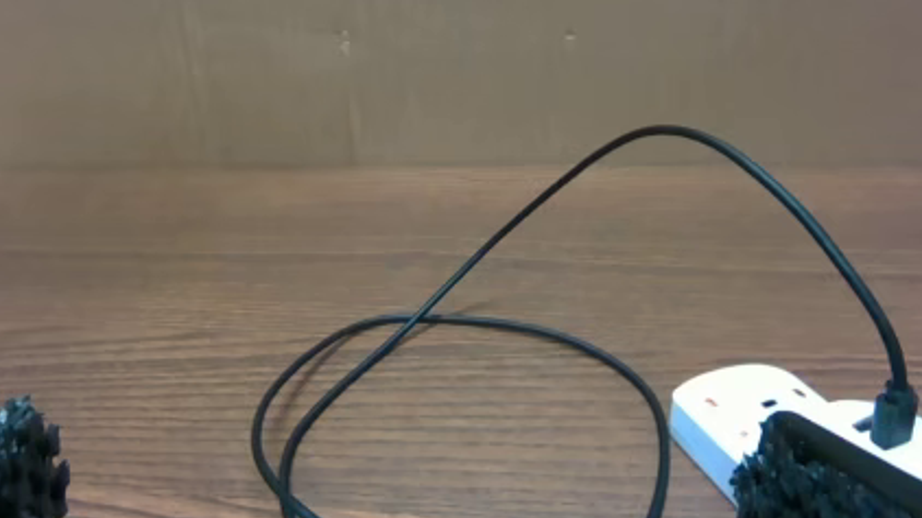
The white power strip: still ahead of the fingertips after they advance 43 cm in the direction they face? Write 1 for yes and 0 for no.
0
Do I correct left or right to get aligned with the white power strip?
That's right.
